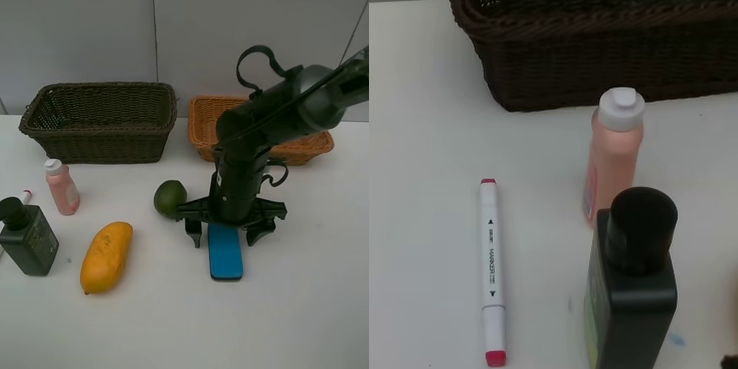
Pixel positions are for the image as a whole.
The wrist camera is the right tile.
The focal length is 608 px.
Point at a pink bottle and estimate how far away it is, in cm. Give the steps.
Position in the image: (615, 152)
Edges: (589, 153), (637, 158)
Span in the image = sqrt((637 - 589)^2 + (158 - 153)^2) = 48 px
Real span ≈ 3.1 cm
Depth = focal length * real span / span in the image = 608 * 3.1 / 48 = 39.3 cm
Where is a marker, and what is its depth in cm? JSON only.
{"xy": [493, 273], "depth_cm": 41.5}
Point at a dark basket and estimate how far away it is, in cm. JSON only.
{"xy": [628, 37], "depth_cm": 46.2}
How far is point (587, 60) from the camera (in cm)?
48.0
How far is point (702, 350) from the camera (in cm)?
39.4
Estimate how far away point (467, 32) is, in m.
0.452
